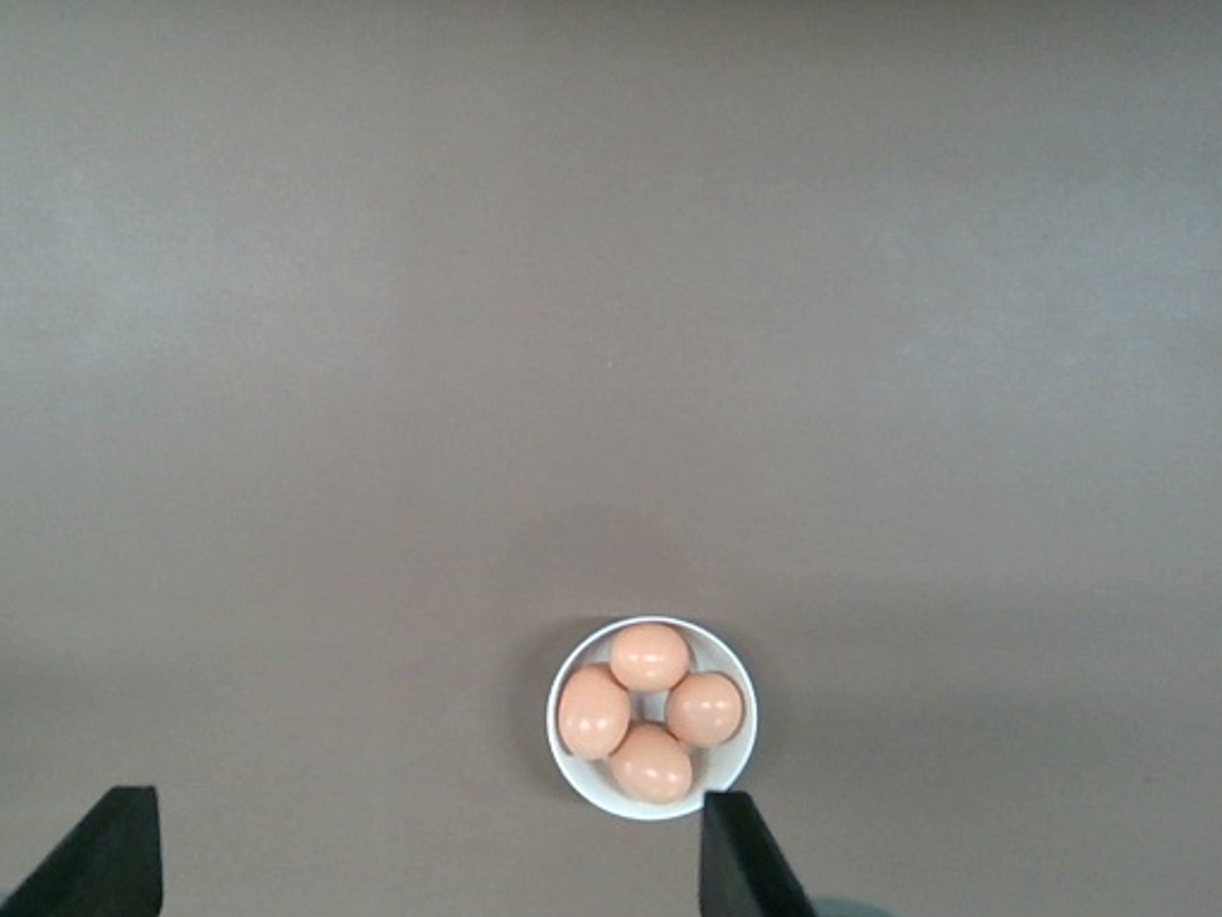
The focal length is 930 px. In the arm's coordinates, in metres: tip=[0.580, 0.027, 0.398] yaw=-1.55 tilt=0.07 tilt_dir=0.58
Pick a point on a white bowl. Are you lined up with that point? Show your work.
White bowl: at (719, 762)
Spot straight below the gripper: (499, 533)
Gap right in the picture ≈ 0.126 m
Gap up in the picture ≈ -0.130 m
Picture right, in the arm's axes = (cos(yaw), sin(yaw)) = (cos(-1.55), sin(-1.55)) = (0.021, -1.000)
Picture up, in the arm's axes = (-sin(yaw), cos(yaw)) = (1.000, 0.021)
Move = gap right × picture right + gap up × picture up = 0.126 × (0.021, -1.000) + (-0.130) × (1.000, 0.021) = (-0.127, -0.129) m
Goal = tip + move = (0.580, 0.027) + (-0.127, -0.129) = (0.453, -0.102) m
Distance to move = √((-0.127)² + (-0.129)²) = 0.181 m
Lined up (within 0.02 m)? 0.181 ≥ 0.02, so no
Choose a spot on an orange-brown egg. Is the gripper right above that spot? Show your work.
Orange-brown egg: at (593, 703)
Spot straight below the gripper: (499, 533)
Gap right in the picture ≈ 0.053 m
Gap up in the picture ≈ -0.092 m
Picture right, in the arm's axes = (cos(yaw), sin(yaw)) = (cos(-1.55), sin(-1.55)) = (0.021, -1.000)
Picture up, in the arm's axes = (-sin(yaw), cos(yaw)) = (1.000, 0.021)
Move = gap right × picture right + gap up × picture up = 0.053 × (0.021, -1.000) + (-0.092) × (1.000, 0.021) = (-0.091, -0.055) m
Goal = tip + move = (0.580, 0.027) + (-0.091, -0.055) = (0.489, -0.028) m
Distance to move = √((-0.091)² + (-0.055)²) = 0.106 m
Lined up (within 0.02 m)? 0.106 ≥ 0.02, so no
